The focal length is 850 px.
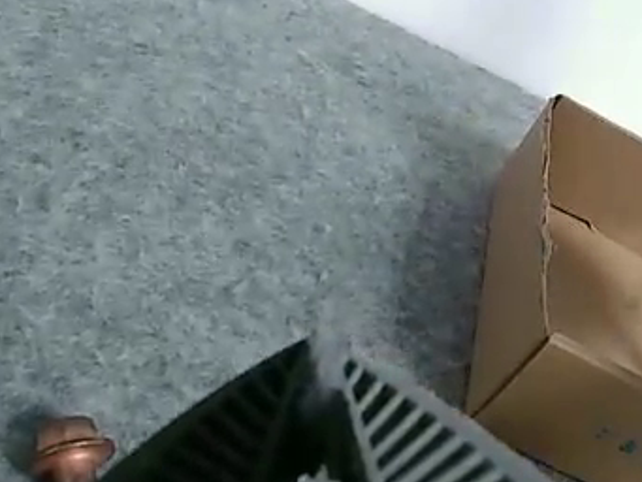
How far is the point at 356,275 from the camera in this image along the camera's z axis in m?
0.311

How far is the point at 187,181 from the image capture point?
30.9 cm

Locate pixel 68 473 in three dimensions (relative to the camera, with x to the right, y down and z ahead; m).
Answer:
(-0.060, 0.055, 0.208)

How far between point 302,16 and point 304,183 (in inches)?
5.00

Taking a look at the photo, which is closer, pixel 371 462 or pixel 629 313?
pixel 371 462

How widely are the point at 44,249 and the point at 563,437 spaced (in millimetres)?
174

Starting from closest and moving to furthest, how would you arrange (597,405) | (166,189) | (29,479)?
(29,479) < (597,405) < (166,189)

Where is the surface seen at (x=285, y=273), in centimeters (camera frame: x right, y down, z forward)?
(-1.2, 1.1, 29.7)

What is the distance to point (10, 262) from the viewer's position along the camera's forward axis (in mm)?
255

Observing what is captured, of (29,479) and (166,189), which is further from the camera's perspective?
(166,189)

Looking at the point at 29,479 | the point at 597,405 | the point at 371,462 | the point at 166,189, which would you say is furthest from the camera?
the point at 166,189

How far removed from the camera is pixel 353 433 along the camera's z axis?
0.349 feet

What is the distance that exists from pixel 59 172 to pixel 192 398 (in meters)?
0.093

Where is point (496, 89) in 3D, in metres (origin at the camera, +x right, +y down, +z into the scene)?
(0.096, -0.083, 0.459)

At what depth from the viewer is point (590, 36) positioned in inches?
17.93

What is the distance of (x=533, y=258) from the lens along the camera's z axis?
28.3cm

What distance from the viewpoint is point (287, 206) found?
1.058 ft

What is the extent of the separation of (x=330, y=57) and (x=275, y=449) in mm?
325

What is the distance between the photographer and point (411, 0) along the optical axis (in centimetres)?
45.6

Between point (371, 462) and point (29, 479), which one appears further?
point (29, 479)

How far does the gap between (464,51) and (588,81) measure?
2.88 inches

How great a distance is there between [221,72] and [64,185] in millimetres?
104

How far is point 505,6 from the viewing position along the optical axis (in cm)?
45.1
